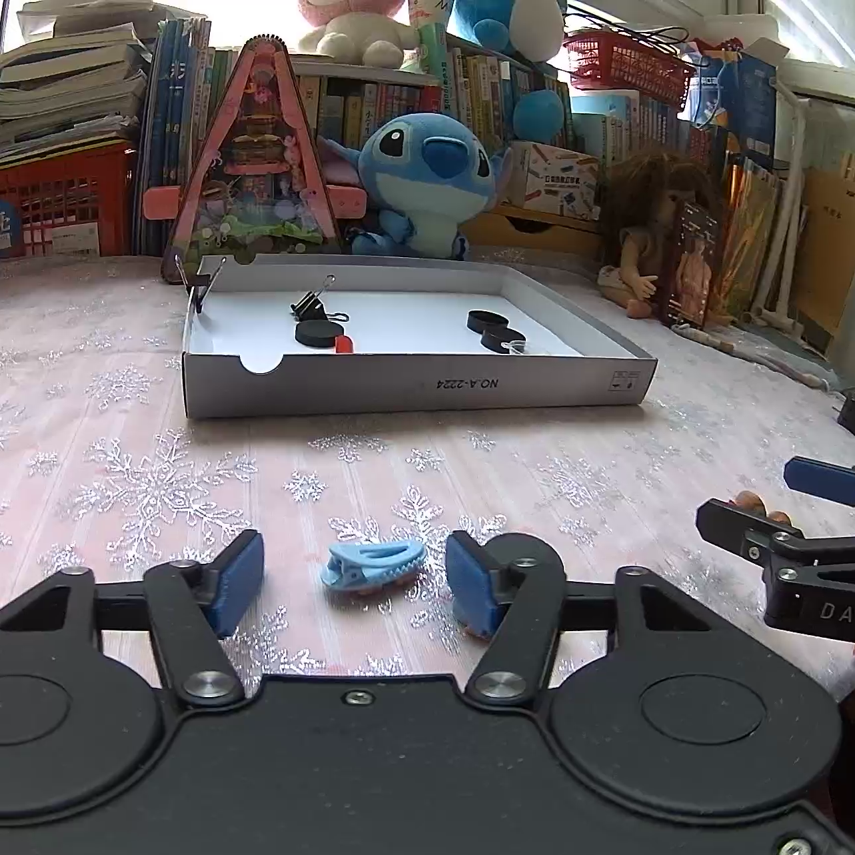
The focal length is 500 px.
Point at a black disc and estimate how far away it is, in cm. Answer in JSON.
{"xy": [311, 332], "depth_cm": 32.9}
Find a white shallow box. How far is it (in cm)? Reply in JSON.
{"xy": [414, 356], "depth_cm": 24.7}
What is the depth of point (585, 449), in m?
0.26
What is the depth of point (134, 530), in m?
0.17
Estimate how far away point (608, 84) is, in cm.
56.5
